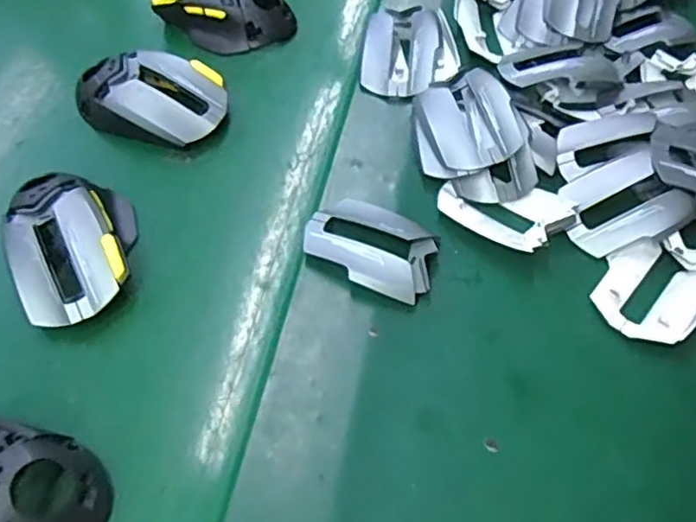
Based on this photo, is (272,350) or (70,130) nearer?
(272,350)

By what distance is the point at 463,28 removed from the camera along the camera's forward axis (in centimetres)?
50.2

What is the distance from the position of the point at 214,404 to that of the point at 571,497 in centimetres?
19.0

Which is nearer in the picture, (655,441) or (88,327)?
(655,441)

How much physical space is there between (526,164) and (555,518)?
0.713 feet

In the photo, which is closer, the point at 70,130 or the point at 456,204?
the point at 456,204

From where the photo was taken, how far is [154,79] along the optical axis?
44.7 cm

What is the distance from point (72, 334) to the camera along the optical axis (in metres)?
0.37

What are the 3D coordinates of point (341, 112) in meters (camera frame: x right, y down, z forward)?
(-0.005, -0.106, 0.461)

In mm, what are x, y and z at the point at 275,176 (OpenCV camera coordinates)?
(-50, -58, 449)

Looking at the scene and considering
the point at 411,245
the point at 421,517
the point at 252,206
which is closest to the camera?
the point at 421,517

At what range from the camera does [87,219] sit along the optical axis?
14.90 inches

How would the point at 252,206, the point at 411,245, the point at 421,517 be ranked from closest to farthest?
1. the point at 421,517
2. the point at 411,245
3. the point at 252,206

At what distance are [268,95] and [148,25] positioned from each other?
13.8cm

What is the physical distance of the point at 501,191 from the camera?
42.2cm

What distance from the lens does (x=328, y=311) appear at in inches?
14.76

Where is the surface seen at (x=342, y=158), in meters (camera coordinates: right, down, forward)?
(-0.004, -0.070, 0.443)

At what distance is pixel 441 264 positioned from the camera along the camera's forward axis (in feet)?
1.28

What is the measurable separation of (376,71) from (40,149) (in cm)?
24.5

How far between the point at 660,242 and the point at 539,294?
0.278 feet

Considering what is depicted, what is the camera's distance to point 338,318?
0.37 meters

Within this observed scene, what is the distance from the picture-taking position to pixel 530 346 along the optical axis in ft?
1.19

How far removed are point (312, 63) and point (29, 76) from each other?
0.22 meters
